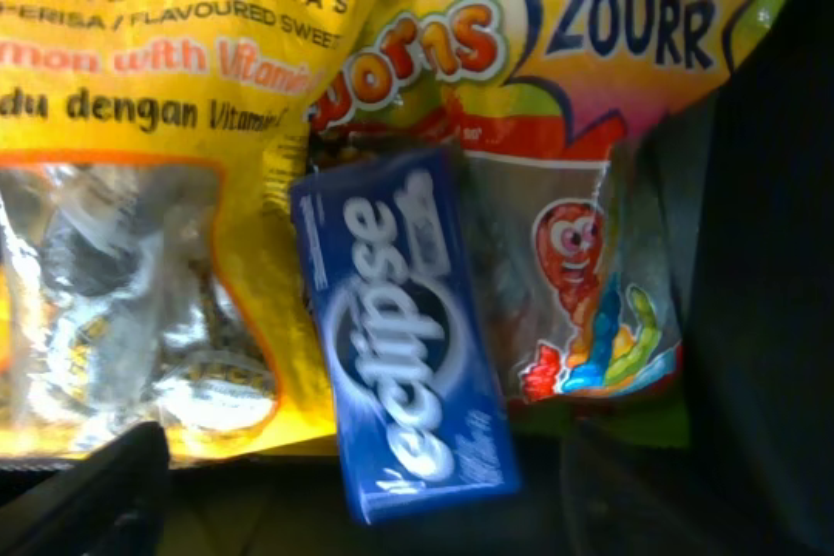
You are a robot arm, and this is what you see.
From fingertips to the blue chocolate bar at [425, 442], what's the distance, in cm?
2.0

